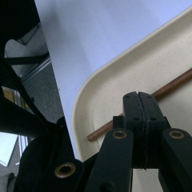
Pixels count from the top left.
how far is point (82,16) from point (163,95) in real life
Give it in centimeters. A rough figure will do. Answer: 12 centimeters.
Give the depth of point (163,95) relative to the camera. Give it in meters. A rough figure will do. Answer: 0.11 meters.
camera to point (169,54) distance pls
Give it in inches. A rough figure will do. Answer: 4 inches.
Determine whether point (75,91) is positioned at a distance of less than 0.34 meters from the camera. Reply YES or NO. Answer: YES.
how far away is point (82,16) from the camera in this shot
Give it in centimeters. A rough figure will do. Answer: 18 centimeters.
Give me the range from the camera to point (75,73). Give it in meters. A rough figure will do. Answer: 0.16 meters.
